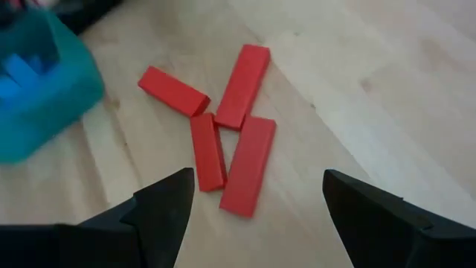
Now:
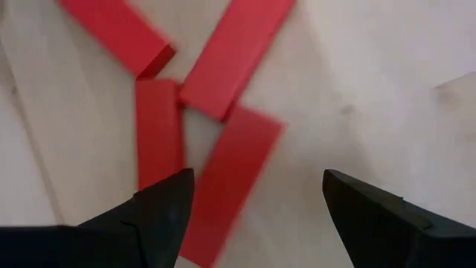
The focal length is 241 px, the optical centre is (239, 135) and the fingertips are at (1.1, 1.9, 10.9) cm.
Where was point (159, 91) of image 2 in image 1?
[204, 120]
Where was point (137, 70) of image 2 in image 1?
[190, 112]
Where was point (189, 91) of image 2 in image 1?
[219, 116]
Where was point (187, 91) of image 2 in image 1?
[219, 116]
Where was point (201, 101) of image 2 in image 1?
[227, 120]
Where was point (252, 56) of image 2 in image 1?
[251, 91]
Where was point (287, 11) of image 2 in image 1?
[266, 64]
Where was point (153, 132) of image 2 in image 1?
[203, 144]
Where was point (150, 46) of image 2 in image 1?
[196, 99]
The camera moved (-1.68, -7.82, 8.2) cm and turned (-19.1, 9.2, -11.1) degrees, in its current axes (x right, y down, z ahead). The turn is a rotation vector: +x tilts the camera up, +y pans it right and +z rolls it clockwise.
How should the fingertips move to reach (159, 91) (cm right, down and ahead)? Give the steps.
In image 1: (204, 120)
Lens distortion: small
Corrected for the turn = (204, 120) rotated by (19.1, -9.2, 11.1) degrees = (171, 21)
Shift in y = 21 − 91 = -70 px
Pixels from centre = 21 − 135 = -114 px
Depth = (focal length × move down − pixels from centre × move ahead) ÷ shift = (241 × (-7.82) − (-114) × 8.2) ÷ (-70) = (-1884.62 − (-934.8)) ÷ (-70) = -949.82 ÷ (-70) = 13.6 cm
Right of the camera = (x − centre x) × depth ÷ focal length = (159 − 239) × 13.6 ÷ 241 = -4.5 cm
Down from the camera = (y − centre y) × depth ÷ focal length = (91 − 135) × 13.6 ÷ 241 = -2.5 cm
Offset = (right, down, depth) − fingertips = (-4.5, -2.5, 13.6) − (1.1, 1.9, 10.9) = (-5.6, -4.4, 2.7) cm
Between the fingers? no
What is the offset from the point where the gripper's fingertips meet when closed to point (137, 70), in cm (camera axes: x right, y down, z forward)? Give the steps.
In image 1: (190, 112)
Lens distortion: small
Corrected for the turn = (190, 112) rotated by (19.1, -9.2, 11.1) degrees = (155, 7)
Shift in y = 7 − 70 = -63 px
Pixels from centre = 7 − 135 = -128 px
Depth = (focal length × move down − pixels from centre × move ahead) ÷ shift = (241 × (-7.82) − (-128) × 8.2) ÷ (-63) = (-1884.62 − (-1049.6)) ÷ (-63) = -835.02 ÷ (-63) = 13.3 cm
Right of the camera = (x − centre x) × depth ÷ focal length = (137 − 239) × 13.3 ÷ 241 = -5.6 cm
Down from the camera = (y − centre y) × depth ÷ focal length = (70 − 135) × 13.3 ÷ 241 = -3.6 cm
Offset = (right, down, depth) − fingertips = (-5.6, -3.6, 13.3) − (1.1, 1.9, 10.9) = (-6.7, -5.5, 2.4) cm
Between the fingers? no
